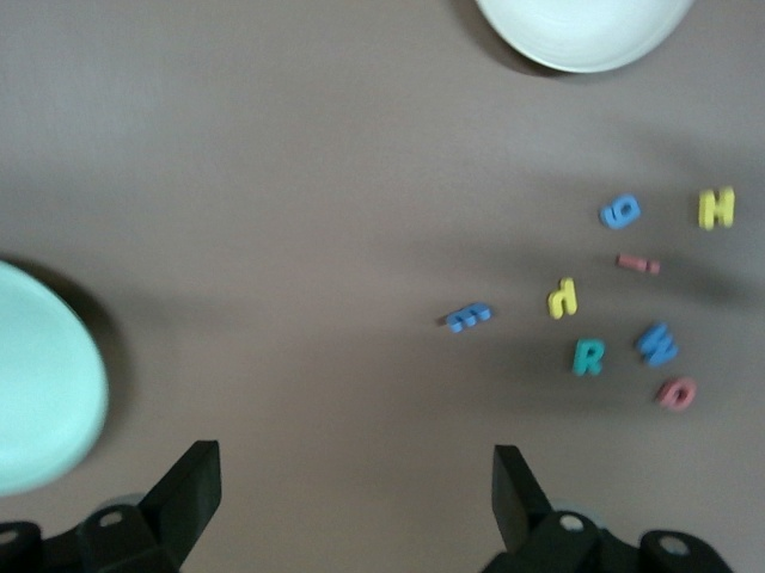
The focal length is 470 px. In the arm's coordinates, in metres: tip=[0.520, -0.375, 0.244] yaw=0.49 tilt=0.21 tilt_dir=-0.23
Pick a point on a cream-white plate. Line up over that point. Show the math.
Cream-white plate: pixel (586, 36)
Going straight down, the gripper lands at: (329, 301)
Gap right in the picture ≈ 0.219 m
Gap up in the picture ≈ 0.214 m
Picture right, in the arm's axes = (cos(yaw), sin(yaw)) = (cos(0.49), sin(0.49)) = (0.882, 0.471)
Picture up, in the arm's axes = (-sin(yaw), cos(yaw)) = (-0.471, 0.882)
Move = gap right · picture right + gap up · picture up = 0.219 · (0.882, 0.471) + 0.214 · (-0.471, 0.882) = (0.092, 0.292) m
Target = tip + move = (0.520, -0.375) + (0.092, 0.292) = (0.612, -0.083) m
Distance to move = √(0.092² + 0.292²) = 0.306 m
Lined up to begin with (within 0.02 m)? 0.306 ≥ 0.02, so no
